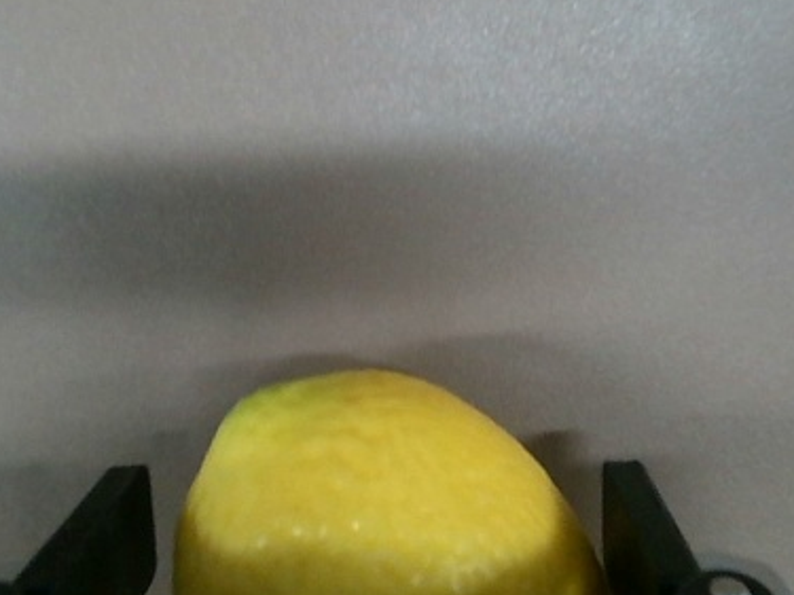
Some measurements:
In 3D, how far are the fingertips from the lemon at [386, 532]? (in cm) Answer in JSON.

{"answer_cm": 4.5}

